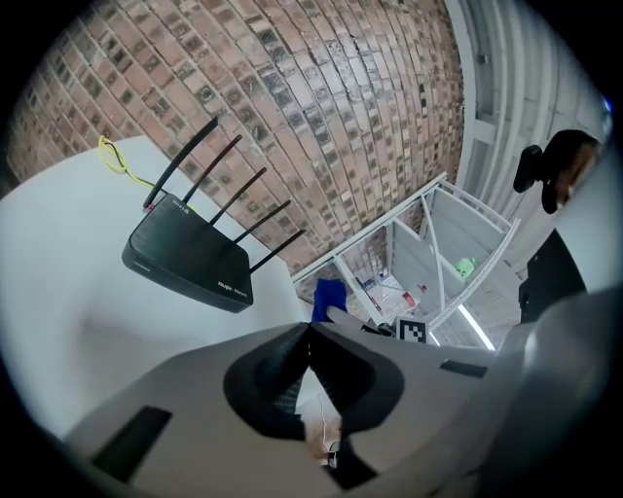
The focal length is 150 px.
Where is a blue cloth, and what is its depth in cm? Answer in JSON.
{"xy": [329, 293], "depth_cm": 28.4}
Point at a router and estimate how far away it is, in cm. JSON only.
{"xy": [178, 249], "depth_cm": 19.9}
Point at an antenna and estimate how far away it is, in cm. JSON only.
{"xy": [201, 133], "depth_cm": 16.8}
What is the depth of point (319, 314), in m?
0.260
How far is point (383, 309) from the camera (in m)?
0.818
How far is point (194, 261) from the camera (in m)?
0.221
